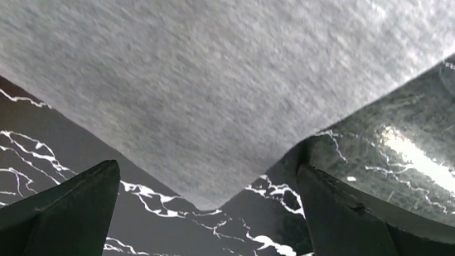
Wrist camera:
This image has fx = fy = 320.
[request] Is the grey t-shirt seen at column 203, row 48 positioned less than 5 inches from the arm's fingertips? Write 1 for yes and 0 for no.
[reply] 1
